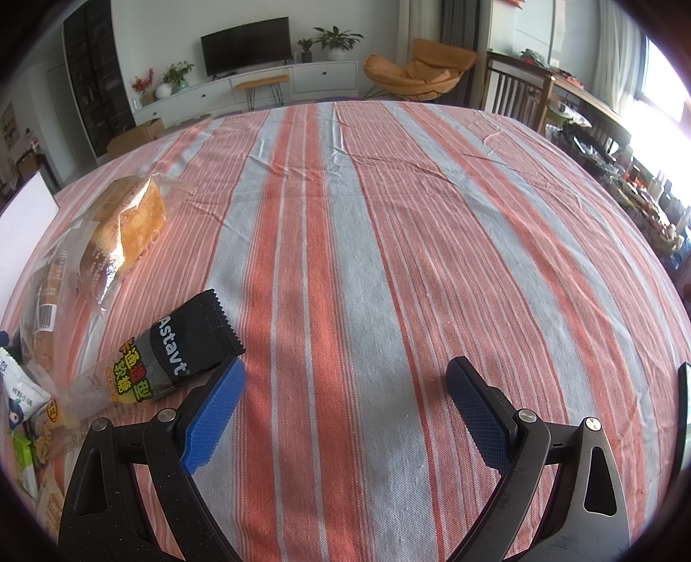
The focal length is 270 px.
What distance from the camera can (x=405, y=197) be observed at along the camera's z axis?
198mm

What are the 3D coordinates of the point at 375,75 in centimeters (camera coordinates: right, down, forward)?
(21.9, -140.5, 137.2)

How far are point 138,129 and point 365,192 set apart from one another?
2.962 meters

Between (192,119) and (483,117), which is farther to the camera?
(192,119)

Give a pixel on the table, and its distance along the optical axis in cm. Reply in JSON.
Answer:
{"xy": [389, 260], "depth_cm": 15.9}

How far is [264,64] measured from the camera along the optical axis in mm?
1870

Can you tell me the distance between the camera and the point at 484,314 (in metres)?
0.134

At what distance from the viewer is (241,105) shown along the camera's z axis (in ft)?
6.667

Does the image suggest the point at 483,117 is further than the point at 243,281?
Yes

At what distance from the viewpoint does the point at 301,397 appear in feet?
0.363

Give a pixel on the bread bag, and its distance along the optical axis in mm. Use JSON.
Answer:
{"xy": [123, 229], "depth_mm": 134}

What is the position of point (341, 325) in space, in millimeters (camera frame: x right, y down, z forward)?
(0, 20, 133)

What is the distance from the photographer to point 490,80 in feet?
4.530

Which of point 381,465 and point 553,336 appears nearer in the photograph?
point 381,465

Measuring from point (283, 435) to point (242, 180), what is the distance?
0.216 meters

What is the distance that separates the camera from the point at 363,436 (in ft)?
0.326

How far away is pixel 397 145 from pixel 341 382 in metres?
0.255

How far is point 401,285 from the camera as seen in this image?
0.483 ft

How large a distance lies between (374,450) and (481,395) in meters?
0.050
